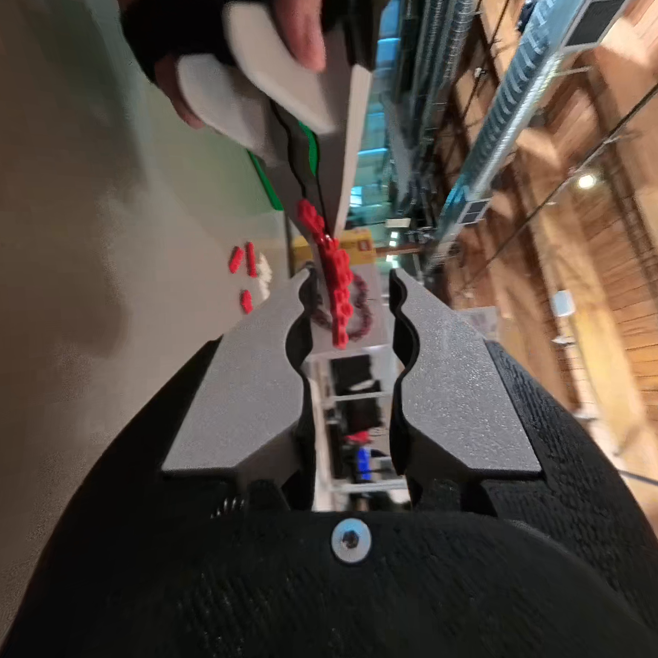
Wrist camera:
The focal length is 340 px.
How far away from the viewer does the point at (564, 115) sit (cm)?
The range from the camera to the point at (564, 115) is 331.6cm.

How far away from the viewer does the point at (47, 531) sit (cm)?
The range from the camera to the point at (47, 531) is 10.1cm.

How far away from the viewer does the point at (128, 183) sit (cm)?
The range from the camera to the point at (128, 183) is 14.9cm.

How far away from the viewer does the point at (324, 234) sit (cm)?
The range from the camera to the point at (324, 234) is 14.1cm.

How far away from the viewer does the point at (80, 292) sit (cm)?
The range from the camera to the point at (80, 292) is 11.8cm.

